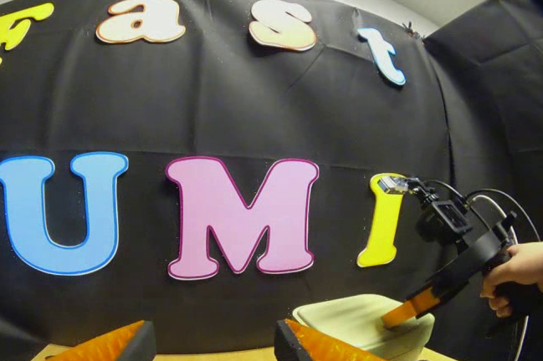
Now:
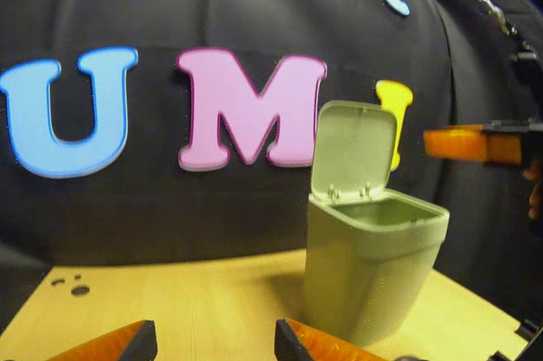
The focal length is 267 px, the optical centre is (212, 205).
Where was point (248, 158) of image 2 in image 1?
[238, 268]
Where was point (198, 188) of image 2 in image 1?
[189, 294]
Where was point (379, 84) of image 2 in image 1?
[374, 179]
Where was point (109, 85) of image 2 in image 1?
[100, 192]
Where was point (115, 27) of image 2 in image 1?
[107, 123]
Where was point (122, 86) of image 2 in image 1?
[113, 194]
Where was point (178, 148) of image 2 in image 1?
[168, 260]
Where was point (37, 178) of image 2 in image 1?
[33, 270]
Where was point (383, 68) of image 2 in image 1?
[378, 158]
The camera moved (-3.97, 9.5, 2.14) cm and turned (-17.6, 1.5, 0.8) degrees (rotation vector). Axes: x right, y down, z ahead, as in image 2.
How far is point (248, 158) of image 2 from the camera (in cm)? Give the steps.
Match in image 1: (238, 268)
Lens distortion: too large to triangulate
Depth: about 60.2 cm
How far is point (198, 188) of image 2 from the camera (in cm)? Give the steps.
Match in image 1: (189, 294)
Lens distortion: too large to triangulate
Depth: about 62.4 cm
